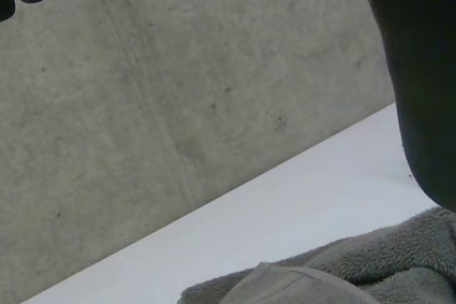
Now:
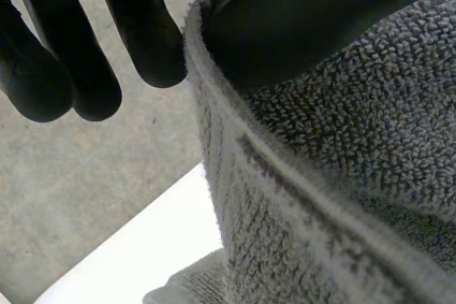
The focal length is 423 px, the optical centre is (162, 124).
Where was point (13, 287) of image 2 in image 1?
out of view
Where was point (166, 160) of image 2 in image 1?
[61, 256]
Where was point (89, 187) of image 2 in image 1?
out of view
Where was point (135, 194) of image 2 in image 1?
[20, 284]
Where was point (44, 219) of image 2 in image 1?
out of view
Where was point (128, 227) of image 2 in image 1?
out of view
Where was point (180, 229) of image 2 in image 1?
out of view
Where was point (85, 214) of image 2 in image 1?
out of view
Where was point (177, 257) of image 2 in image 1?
out of view
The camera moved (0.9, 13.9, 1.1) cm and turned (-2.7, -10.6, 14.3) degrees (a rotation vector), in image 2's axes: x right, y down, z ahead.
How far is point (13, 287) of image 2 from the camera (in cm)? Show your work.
In image 1: out of view, so can't triangulate
Depth ≈ 67.4 cm
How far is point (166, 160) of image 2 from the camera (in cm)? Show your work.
In image 1: (61, 256)
Lens distortion: small
Corrected for the turn = (61, 256) rotated by (2.7, 10.6, -14.3) degrees = (173, 243)
Parallax in y = 243 − 160 = 83 px
Pixels from centre = 243 − 124 = 119 px
Depth = (focal length × move down − pixels from centre × move ahead) / parallax = (423 × 13.9 − 119 × 1.1) / 83 = (5879.7 − 130.9) / 83 = 5748.8 / 83 = 69.3 cm
